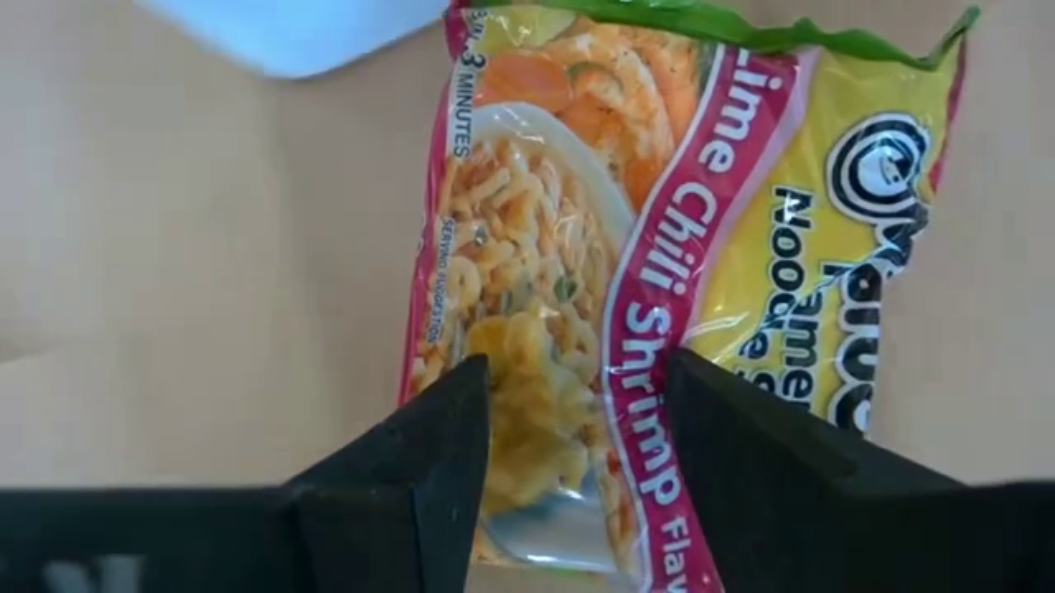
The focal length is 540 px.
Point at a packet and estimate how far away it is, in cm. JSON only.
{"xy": [686, 157], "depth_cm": 10.0}
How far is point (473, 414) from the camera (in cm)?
8.5
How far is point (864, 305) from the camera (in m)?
0.10
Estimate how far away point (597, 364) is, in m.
0.10
